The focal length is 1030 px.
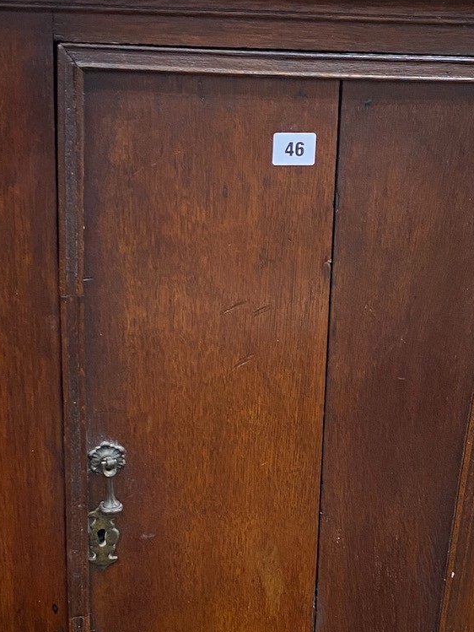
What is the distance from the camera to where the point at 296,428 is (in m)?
0.90

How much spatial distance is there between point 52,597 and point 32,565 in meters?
0.04

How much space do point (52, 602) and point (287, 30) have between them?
0.51 metres

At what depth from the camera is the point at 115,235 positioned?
0.81m

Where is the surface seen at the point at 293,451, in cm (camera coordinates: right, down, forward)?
(5, 12, 91)

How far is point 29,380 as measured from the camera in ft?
2.71

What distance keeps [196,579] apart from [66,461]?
0.56ft

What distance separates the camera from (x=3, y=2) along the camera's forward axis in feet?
2.42

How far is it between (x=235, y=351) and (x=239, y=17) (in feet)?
0.84

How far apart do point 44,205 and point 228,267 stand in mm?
150

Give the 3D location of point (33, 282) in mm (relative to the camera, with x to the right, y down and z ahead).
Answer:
(-154, -24, 800)

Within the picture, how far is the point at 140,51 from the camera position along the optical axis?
0.77 m

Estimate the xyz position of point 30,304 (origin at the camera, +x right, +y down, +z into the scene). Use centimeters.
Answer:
(-16, -1, 81)

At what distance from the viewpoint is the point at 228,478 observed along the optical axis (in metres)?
0.90

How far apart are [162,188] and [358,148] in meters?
0.16

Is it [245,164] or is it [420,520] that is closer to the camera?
[245,164]

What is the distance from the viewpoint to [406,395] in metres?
0.92

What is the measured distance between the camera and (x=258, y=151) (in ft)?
2.67

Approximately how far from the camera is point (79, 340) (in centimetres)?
82
